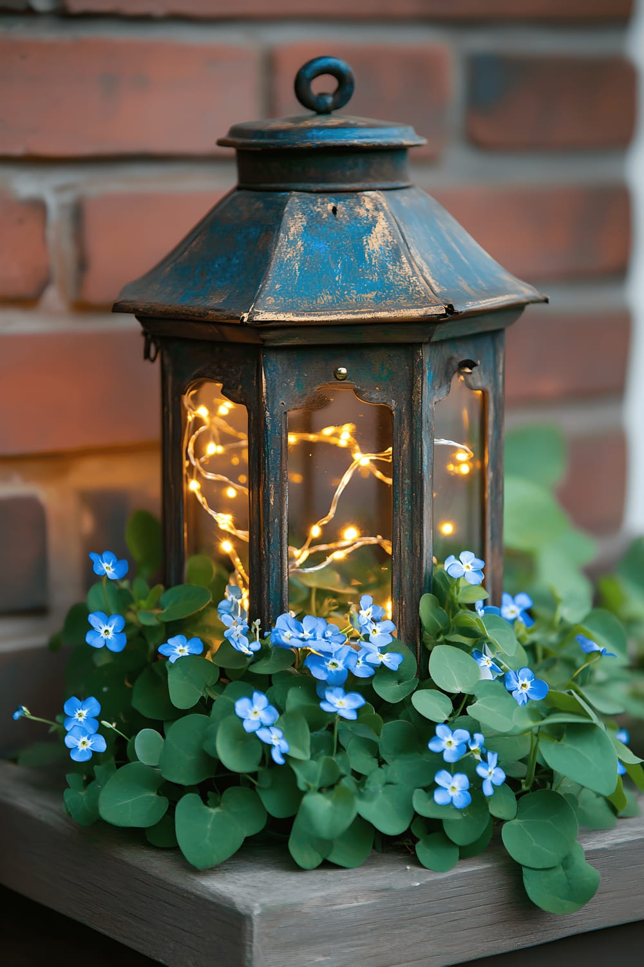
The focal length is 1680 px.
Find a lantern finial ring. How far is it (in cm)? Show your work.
Location: (324, 98)
Edges: (297, 98), (351, 71)
Apparent size = √((351 - 297)² + (98 - 71)²) = 60 px
True size ≈ 3.3 cm
Distance = focal length · true size / apparent size = 1680 · 3.3 / 60 = 92.4 cm
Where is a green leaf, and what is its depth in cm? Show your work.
Location: (541, 830)
Edges: (521, 864), (559, 795)
Apparent size = √((559 - 521)² + (864 - 795)²) = 79 px
True size ≈ 4.1 cm
Distance = focal length · true size / apparent size = 1680 · 4.1 / 79 = 87.2 cm
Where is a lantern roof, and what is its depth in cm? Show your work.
Location: (324, 231)
Edges: (122, 292), (541, 295)
Apparent size = √((541 - 122)² + (295 - 292)²) = 419 px
True size ≈ 22.5 cm
Distance = focal length · true size / apparent size = 1680 · 22.5 / 419 = 90.2 cm
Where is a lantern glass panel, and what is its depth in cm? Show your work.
Location: (340, 502)
Edges: (340, 610), (342, 388)
Apparent size = √((342 - 340)² + (610 - 388)²) = 222 px
True size ≈ 12.5 cm
Distance = focal length · true size / apparent size = 1680 · 12.5 / 222 = 94.6 cm
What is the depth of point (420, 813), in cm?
85.5
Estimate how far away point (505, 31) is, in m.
1.218
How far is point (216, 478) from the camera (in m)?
0.964
